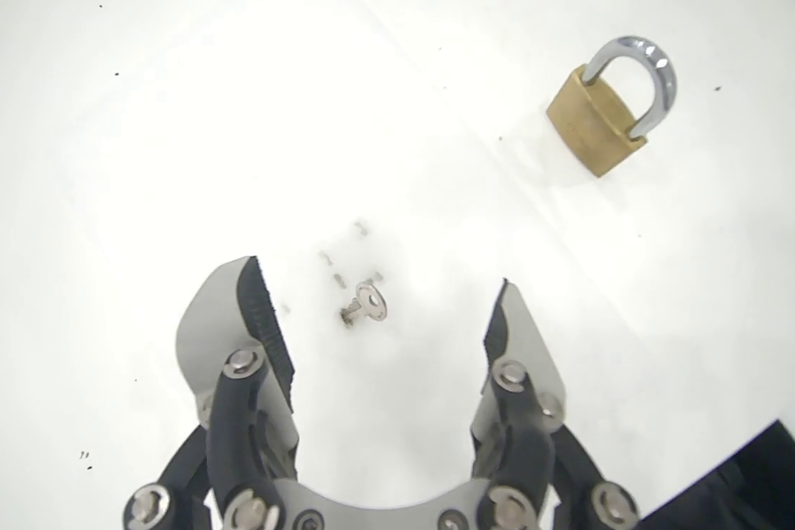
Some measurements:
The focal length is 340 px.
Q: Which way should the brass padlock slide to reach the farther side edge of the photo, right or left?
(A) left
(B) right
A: A
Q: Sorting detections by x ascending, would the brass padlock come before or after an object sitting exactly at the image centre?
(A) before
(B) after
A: B
